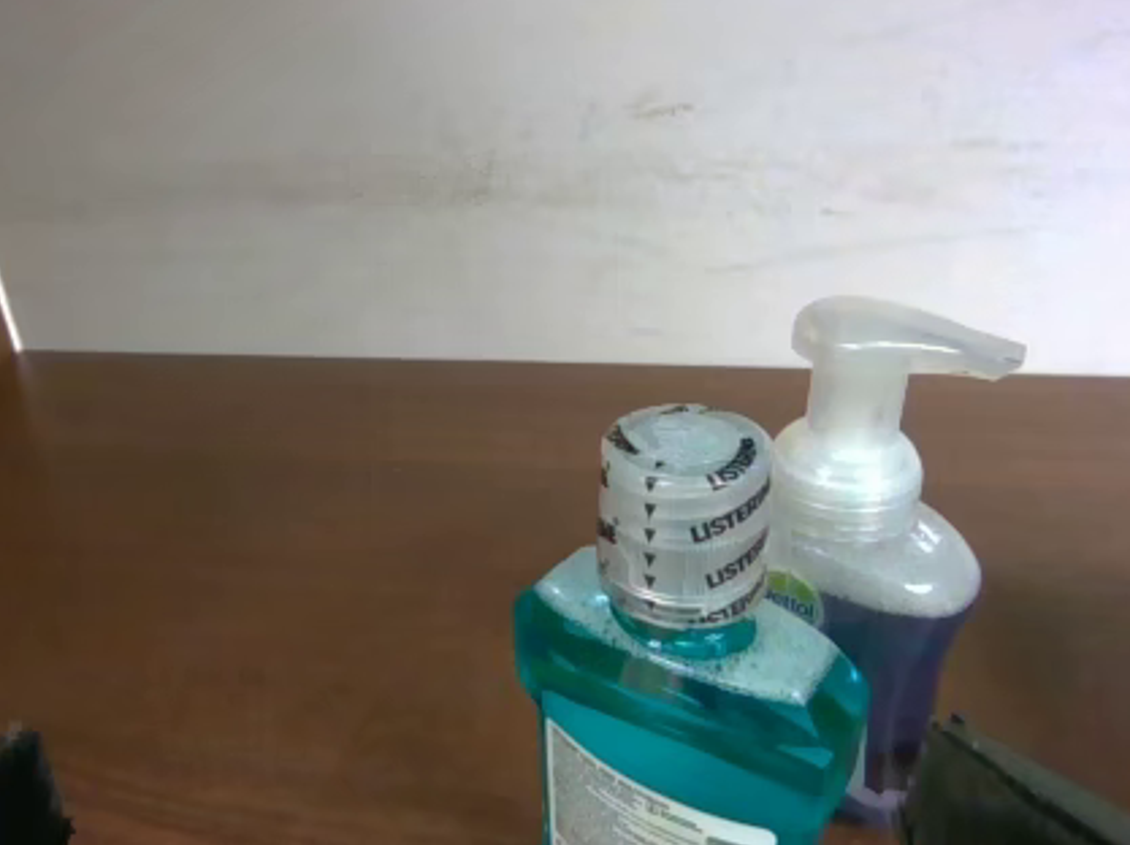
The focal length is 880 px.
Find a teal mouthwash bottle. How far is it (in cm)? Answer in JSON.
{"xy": [700, 694], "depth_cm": 16.6}
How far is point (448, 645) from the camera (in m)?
0.374
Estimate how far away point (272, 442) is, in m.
0.554
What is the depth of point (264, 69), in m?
0.574
